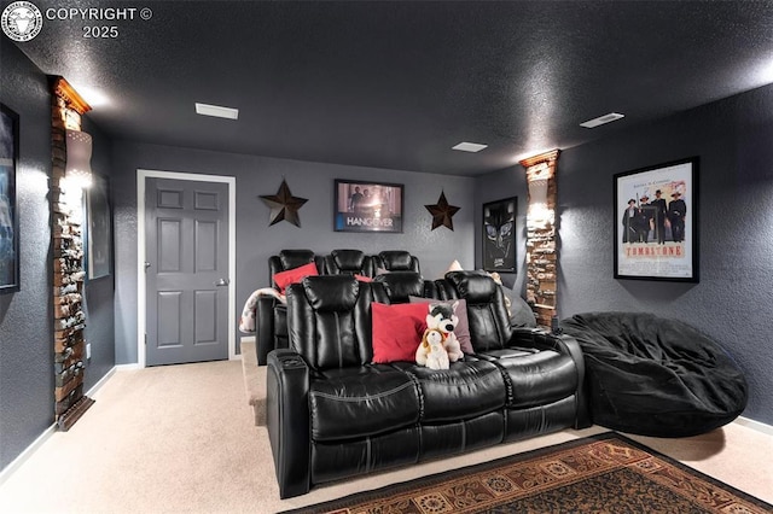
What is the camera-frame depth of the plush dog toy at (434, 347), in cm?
240.7
